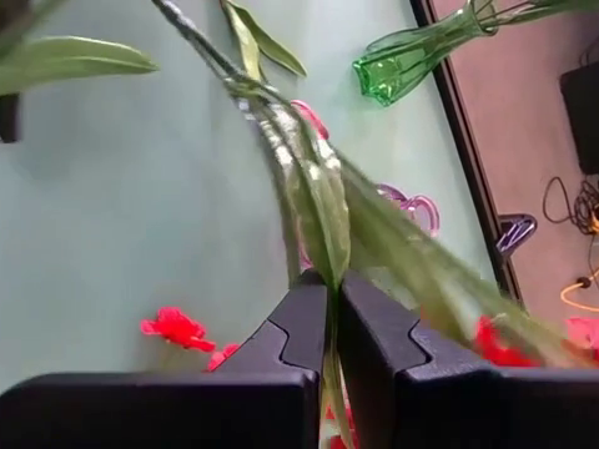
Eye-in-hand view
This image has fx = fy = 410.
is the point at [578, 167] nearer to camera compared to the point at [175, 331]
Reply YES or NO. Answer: NO
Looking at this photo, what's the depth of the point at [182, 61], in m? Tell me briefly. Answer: Close to 0.320 meters.
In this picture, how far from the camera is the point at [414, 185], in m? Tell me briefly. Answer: Roughly 0.440 meters.
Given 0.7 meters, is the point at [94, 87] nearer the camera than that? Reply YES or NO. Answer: YES
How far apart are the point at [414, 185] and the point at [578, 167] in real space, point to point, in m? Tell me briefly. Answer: approx 2.574 meters
